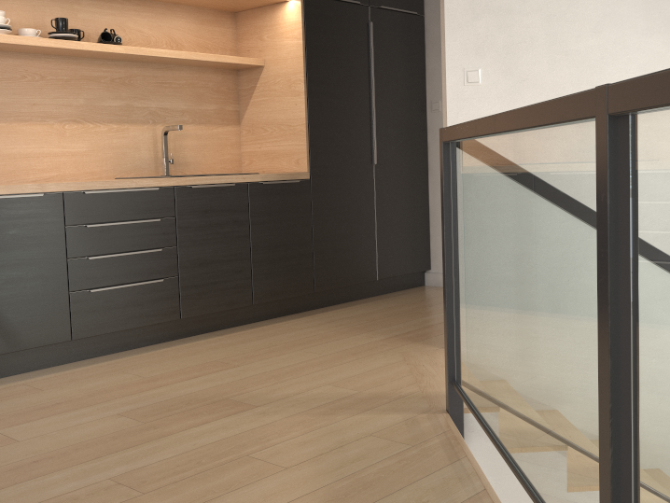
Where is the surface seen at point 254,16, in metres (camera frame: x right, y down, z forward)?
(-0.50, -1.47, 5.13)

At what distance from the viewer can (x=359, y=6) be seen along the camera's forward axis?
206 inches

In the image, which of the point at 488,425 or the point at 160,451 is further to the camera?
the point at 160,451

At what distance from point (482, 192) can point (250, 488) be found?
1.05 m

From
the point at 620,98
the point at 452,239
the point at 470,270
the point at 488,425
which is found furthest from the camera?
the point at 452,239

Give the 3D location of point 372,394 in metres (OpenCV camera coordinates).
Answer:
(0.15, 0.55, 3.21)

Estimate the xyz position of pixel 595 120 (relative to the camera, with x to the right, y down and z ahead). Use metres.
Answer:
(0.43, -0.22, 1.36)

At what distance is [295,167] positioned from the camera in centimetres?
502

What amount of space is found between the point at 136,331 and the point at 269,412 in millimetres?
1397

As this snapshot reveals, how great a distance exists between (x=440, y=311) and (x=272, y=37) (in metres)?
1.95

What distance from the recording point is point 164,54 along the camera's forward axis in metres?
4.56

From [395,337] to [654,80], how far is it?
10.4 ft

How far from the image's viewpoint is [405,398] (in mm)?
3131

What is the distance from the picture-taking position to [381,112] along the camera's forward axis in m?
5.43

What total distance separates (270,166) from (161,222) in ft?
3.75

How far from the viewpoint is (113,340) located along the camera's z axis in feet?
13.4

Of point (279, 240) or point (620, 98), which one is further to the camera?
point (279, 240)

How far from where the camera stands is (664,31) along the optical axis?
149 inches

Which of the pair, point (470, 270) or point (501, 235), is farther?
point (470, 270)

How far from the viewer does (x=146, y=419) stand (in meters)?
2.99

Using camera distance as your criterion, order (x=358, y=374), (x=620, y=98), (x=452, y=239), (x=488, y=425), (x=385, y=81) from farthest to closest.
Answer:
1. (x=385, y=81)
2. (x=358, y=374)
3. (x=452, y=239)
4. (x=488, y=425)
5. (x=620, y=98)

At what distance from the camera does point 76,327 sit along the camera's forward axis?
387 cm

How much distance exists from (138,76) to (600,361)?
389 centimetres
